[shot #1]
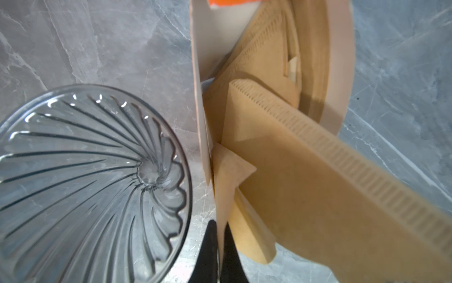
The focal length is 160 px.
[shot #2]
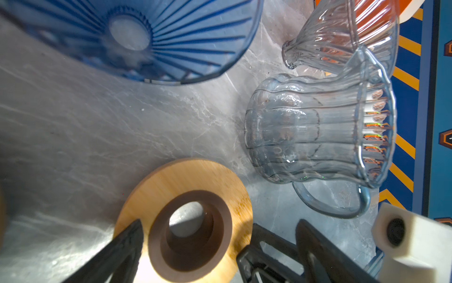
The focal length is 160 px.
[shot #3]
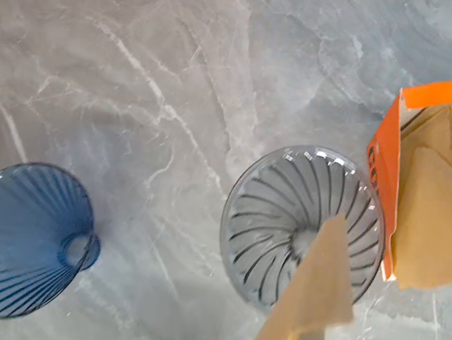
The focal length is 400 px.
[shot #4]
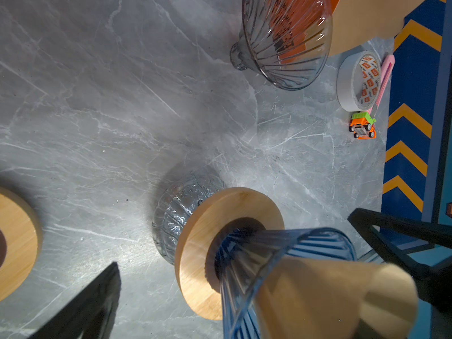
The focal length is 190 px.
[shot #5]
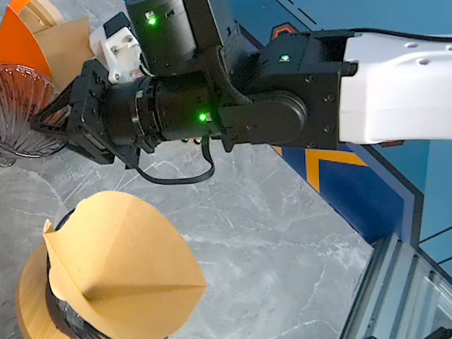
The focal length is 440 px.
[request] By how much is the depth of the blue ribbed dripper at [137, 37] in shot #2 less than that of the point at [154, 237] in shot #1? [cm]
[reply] 4.8 centimeters
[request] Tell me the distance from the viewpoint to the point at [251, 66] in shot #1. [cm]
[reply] ~9.3 centimeters
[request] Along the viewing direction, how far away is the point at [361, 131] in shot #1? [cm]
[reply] ~17.3 centimeters
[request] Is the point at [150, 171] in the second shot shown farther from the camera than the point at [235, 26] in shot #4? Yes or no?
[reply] no
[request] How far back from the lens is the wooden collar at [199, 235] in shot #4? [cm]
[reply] ~13.3 centimeters
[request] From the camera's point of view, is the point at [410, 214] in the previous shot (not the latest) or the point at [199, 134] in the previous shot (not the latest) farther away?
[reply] the point at [410, 214] in the previous shot (not the latest)
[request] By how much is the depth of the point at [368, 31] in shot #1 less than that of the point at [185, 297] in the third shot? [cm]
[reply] 17.9 centimeters
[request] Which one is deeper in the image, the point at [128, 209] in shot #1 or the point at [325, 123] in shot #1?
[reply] the point at [128, 209] in shot #1
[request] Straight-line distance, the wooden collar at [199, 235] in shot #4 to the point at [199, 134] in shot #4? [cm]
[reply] ~13.4 centimeters
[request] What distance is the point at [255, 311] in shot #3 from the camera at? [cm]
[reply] ~34.0 centimeters
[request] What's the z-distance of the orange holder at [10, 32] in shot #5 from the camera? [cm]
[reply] ~43.0 centimeters
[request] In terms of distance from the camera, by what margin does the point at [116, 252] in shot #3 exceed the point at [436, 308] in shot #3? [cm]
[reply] ~7.5 centimeters
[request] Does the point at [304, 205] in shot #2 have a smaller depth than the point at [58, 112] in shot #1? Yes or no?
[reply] no
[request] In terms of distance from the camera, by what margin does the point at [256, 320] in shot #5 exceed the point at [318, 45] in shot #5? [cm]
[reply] ~21.2 centimeters
